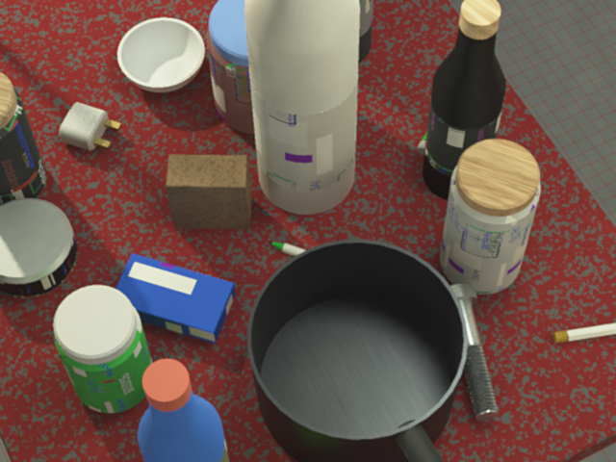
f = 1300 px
the point at column 13, row 250 camera distance: 1.110 metres
the plug at column 87, row 127 distance to camera: 1.188 metres
shallower of the jar at column 489, row 215 and the bowl at column 161, row 54: the jar
the box at column 176, row 297/the point at column 147, row 18 farther from lens: the point at column 147, row 18
the point at column 57, row 276 depth (from camera): 1.115 metres
straight-line distance the point at column 57, row 276 to the box at column 176, row 297: 0.106 metres
point-to-point distance the jar at column 489, row 215–the point at column 34, row 449: 0.414 metres
lens-to-point at column 449, row 291 distance: 1.018 metres
